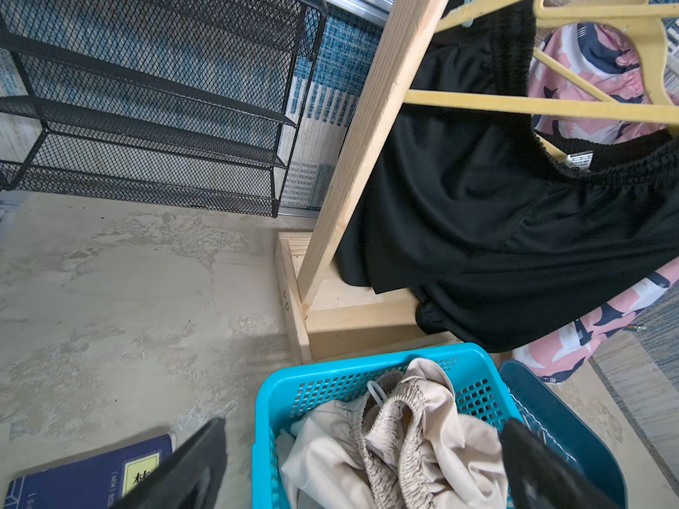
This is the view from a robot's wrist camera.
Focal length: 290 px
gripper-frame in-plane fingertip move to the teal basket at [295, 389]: 8 centimetres to the left and 19 centimetres down
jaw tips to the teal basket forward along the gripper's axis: 16 centimetres
